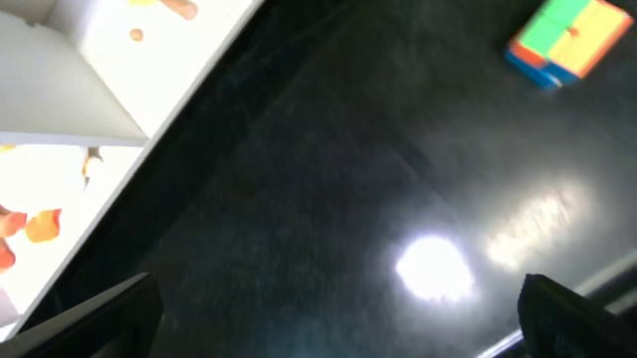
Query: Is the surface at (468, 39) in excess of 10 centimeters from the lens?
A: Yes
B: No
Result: A
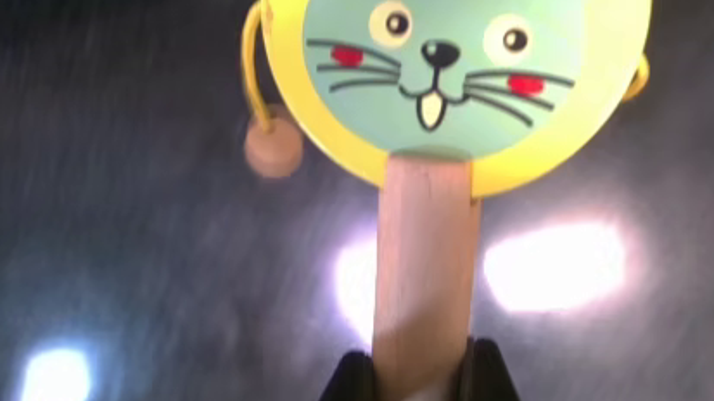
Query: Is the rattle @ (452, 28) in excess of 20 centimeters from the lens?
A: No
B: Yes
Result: A
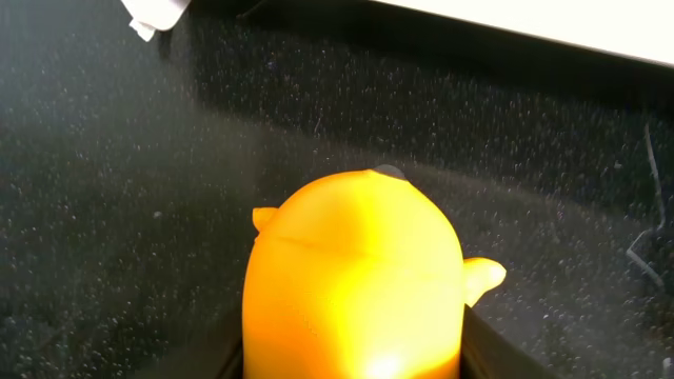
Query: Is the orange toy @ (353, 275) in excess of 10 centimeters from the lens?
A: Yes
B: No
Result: B
